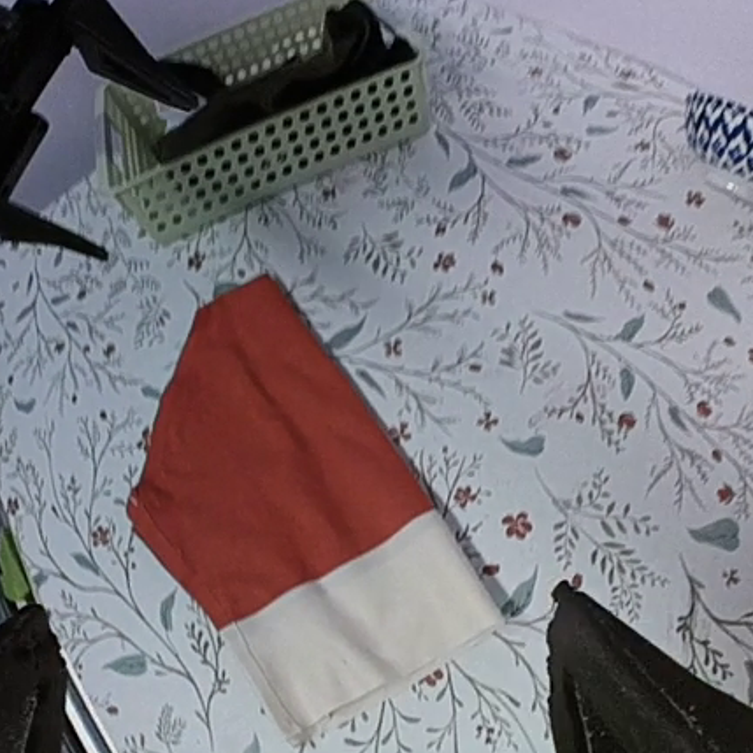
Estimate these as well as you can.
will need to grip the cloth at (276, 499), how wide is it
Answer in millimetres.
155 mm.
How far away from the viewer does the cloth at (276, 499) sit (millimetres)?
360 mm.
